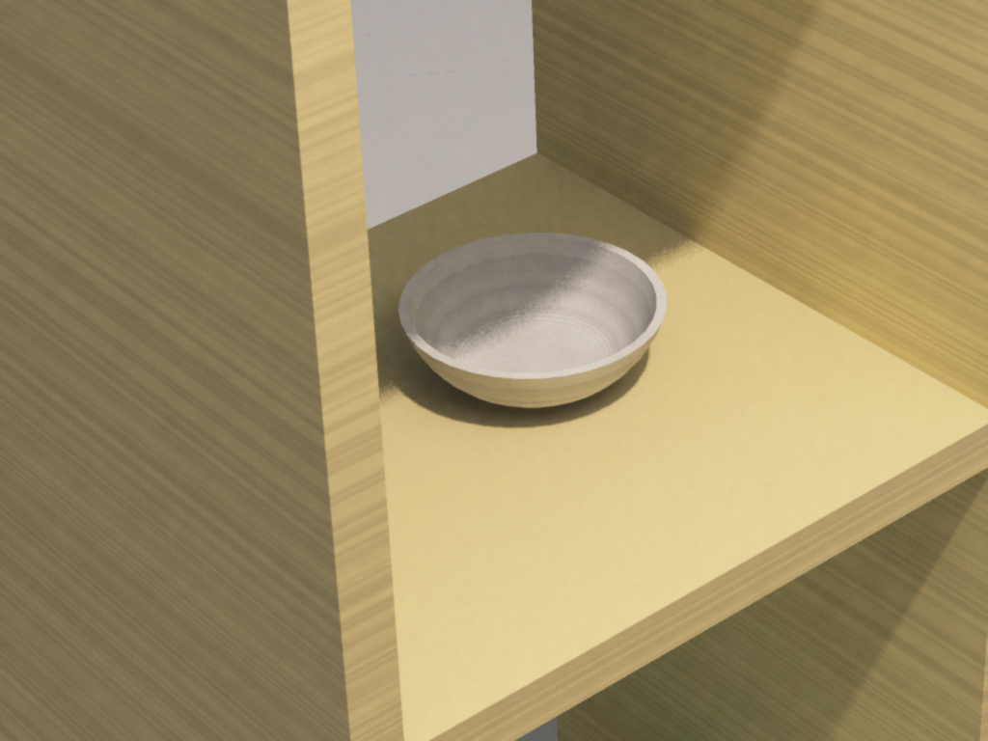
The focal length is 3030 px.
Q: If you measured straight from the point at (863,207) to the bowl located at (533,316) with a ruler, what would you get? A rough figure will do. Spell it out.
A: eleven centimetres
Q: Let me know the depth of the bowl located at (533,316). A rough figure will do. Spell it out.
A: ninety-three centimetres
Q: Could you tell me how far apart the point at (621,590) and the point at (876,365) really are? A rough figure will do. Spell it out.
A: thirteen centimetres
